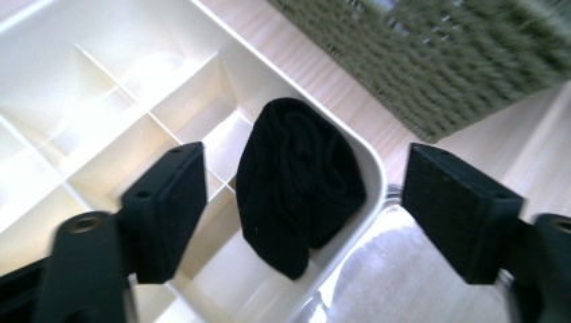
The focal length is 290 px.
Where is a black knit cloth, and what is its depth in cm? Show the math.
Location: (300, 187)
Edges: (244, 236), (335, 129)
Size in pixels = √((335 − 244)² + (236 − 129)²) = 140 px
Actual size ≈ 6.9 cm
Distance from the camera = focal length × actual size ÷ size in pixels = 290 × 6.9 ÷ 140 = 14.3 cm
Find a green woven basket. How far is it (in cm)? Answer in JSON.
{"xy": [449, 57], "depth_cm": 17.2}
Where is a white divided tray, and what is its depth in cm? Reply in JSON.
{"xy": [133, 80], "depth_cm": 22.3}
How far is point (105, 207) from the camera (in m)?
0.175
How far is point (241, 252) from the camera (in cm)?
19.9
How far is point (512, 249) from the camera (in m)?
0.070
